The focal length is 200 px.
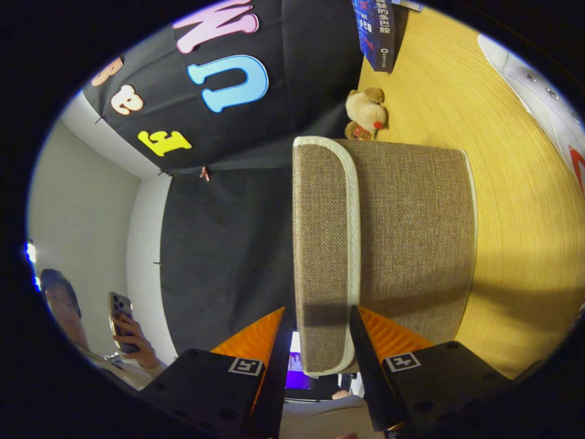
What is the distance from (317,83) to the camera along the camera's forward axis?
0.613 metres

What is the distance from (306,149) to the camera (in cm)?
14.2

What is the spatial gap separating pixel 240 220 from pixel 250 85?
90.1 centimetres

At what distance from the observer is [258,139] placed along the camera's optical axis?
1065 millimetres

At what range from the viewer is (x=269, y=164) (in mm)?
1210

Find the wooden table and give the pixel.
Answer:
(510, 201)

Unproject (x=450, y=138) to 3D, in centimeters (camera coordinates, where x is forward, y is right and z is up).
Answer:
(16.1, 17.8, 11.4)

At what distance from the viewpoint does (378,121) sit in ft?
1.181

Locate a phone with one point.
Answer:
(120,307)

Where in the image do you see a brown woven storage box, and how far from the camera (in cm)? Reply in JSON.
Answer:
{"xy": [419, 231], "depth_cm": 13.6}

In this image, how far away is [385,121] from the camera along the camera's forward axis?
0.360m

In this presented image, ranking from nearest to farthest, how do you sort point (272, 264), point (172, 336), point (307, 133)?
point (307, 133) < point (272, 264) < point (172, 336)

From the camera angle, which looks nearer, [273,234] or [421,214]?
[421,214]

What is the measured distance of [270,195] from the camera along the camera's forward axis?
1204 mm

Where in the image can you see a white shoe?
(559, 116)

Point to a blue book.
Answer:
(376, 30)

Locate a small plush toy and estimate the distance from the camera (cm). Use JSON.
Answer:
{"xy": [365, 114], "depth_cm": 37.4}

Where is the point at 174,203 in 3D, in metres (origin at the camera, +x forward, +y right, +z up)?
(1.486, -1.008, 0.158)

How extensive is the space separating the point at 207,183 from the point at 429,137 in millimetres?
1444

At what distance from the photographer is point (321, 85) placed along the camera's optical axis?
62.1cm

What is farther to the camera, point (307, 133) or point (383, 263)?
point (307, 133)

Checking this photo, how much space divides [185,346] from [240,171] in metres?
1.839

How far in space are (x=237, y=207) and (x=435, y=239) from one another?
4.076 feet
